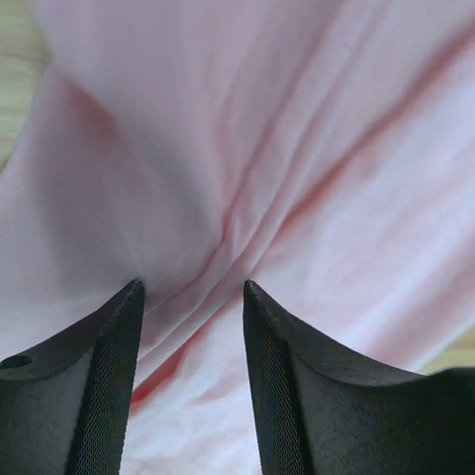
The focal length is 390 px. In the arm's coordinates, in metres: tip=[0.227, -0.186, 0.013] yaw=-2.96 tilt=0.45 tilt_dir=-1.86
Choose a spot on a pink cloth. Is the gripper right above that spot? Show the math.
Pink cloth: pixel (267, 148)
Spot straight below the gripper: (188, 284)
Gap right in the picture ≈ 0.029 m
Gap up in the picture ≈ 0.053 m
Picture right, in the arm's axes = (cos(yaw), sin(yaw)) = (cos(-2.96), sin(-2.96)) = (-0.984, -0.181)
Picture up, in the arm's axes = (-sin(yaw), cos(yaw)) = (0.181, -0.984)
Move = gap right × picture right + gap up × picture up = 0.029 × (-0.984, -0.181) + 0.053 × (0.181, -0.984) = (-0.019, -0.057) m
New position = tip + move = (0.227, -0.186) + (-0.019, -0.057) = (0.208, -0.243) m
Length of the move = √((-0.019)² + (-0.057)²) = 0.060 m
Lined up (within 0.02 m)? 0.060 ≥ 0.02, so no
